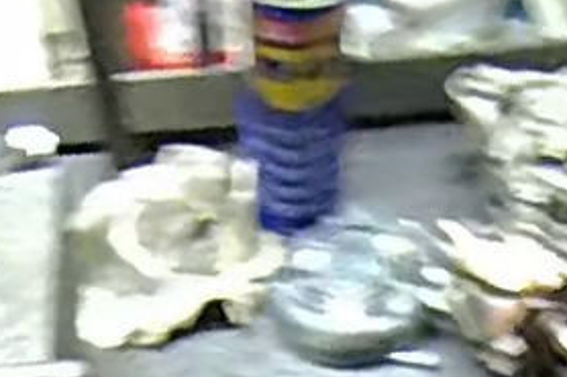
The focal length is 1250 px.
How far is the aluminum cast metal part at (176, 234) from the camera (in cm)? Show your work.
Opposite edges: (73, 247), (285, 247)
True size ≈ 13.9 cm
Apparent size = 285 - 73 = 212 px
Depth = focal length · true size / apparent size = 1250 · 13.9 / 212 = 82.0 cm
